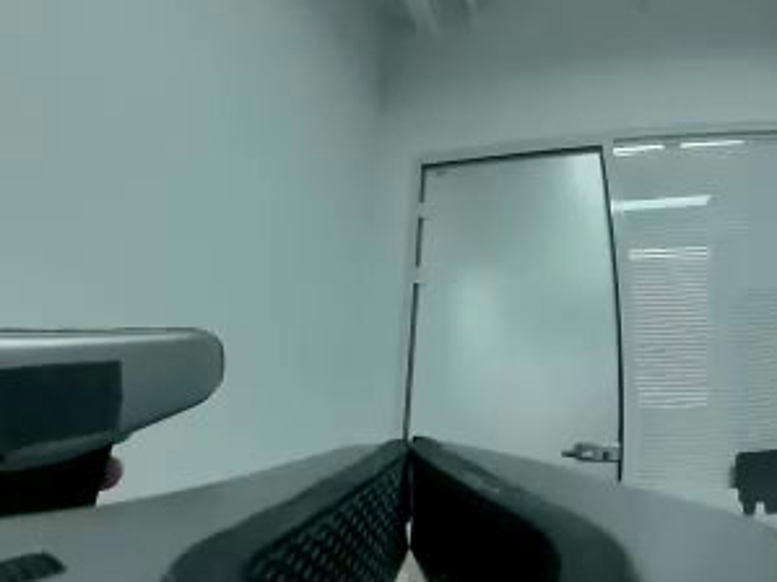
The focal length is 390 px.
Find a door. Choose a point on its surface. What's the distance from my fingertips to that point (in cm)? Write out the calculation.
Where the fingertips would meet: at (392, 426), depth ≈ 10.7 cm
Door: at (513, 315), depth ≈ 161.8 cm
Ahead = object depth - fingertip depth = 161.8 - 10.7 = 151.1 cm
Right of the fingertips ≈ 41.7 cm
Down from the fingertips ≈ 25.8 cm
Distance = sqrt(ahead^2 + right^2 + down^2) = sqrt(151.1^2 + 41.7^2 + 25.8^2) = 158.9 cm
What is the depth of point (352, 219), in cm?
182.0
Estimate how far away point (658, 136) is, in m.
1.591
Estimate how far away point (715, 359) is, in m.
1.273
